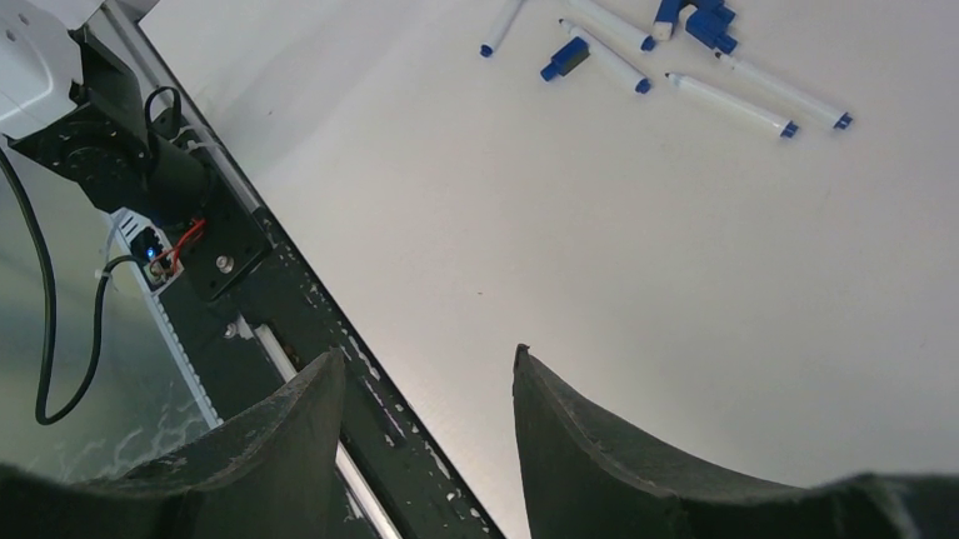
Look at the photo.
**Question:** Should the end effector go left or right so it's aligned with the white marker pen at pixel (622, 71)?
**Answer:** Looks like right.

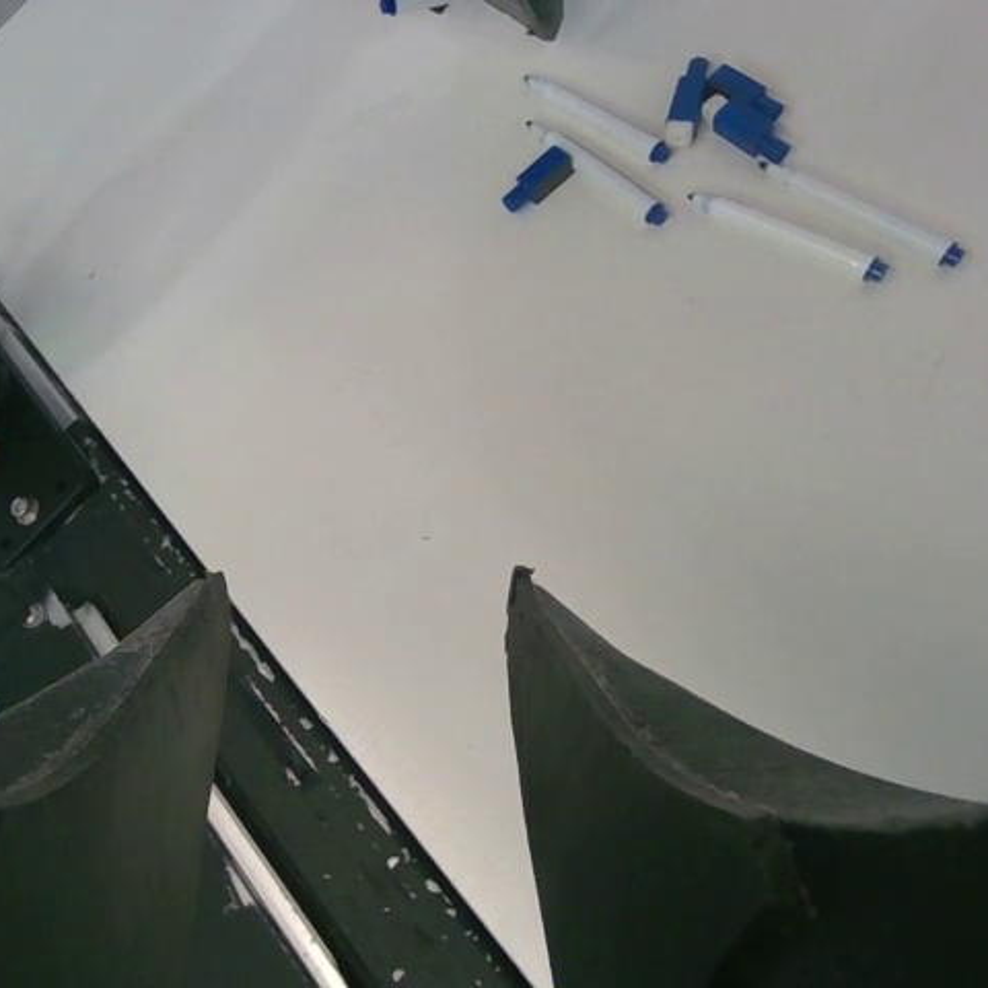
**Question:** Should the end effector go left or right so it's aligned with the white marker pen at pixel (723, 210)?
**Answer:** Looks like right.

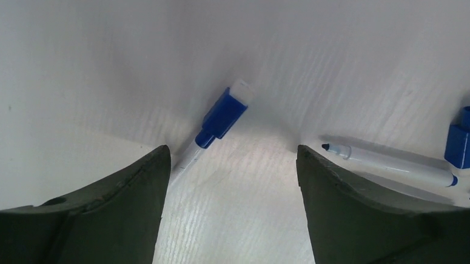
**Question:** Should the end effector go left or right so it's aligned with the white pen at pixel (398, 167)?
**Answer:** Looks like right.

